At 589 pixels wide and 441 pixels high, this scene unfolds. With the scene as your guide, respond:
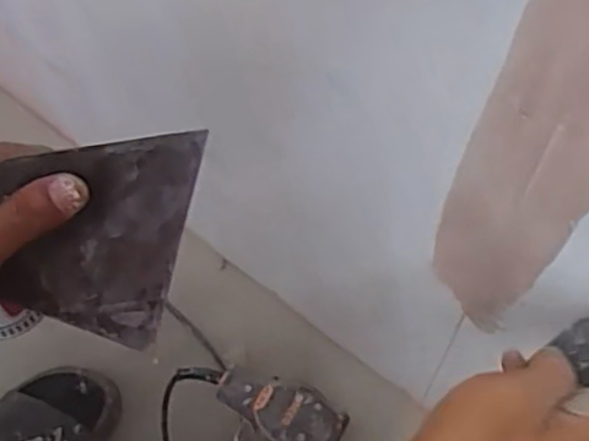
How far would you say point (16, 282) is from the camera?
0.392 meters

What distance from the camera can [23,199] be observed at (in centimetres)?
35.4

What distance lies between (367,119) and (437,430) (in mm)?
235

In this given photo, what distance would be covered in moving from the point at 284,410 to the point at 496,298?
261 millimetres

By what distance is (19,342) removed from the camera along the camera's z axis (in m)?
0.894

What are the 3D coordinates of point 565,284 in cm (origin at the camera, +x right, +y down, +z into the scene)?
(18.2, 4.3, 49.1)

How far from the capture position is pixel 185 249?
92.3cm

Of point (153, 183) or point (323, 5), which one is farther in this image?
point (323, 5)

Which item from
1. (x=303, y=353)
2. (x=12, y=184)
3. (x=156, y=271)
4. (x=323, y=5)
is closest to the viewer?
(x=12, y=184)

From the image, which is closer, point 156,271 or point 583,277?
point 156,271

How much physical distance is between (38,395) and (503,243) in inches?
22.32

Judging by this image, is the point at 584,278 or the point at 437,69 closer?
the point at 437,69

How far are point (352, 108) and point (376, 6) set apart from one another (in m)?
0.109

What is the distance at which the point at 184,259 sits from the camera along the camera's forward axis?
918 mm

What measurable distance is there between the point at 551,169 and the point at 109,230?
0.804 ft

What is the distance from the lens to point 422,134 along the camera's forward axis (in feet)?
1.560

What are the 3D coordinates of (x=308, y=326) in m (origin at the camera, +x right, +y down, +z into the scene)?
(0.017, 0.130, 0.907)

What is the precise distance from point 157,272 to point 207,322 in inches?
19.45

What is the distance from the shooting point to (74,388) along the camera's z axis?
2.761 feet

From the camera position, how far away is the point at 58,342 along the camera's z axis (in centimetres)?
90.3

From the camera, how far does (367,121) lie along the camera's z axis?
0.523m

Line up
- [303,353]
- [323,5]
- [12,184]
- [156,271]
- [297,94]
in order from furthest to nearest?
[303,353] > [297,94] > [323,5] > [156,271] > [12,184]

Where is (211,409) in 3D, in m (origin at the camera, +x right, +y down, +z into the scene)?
(-0.091, 0.209, 0.819)
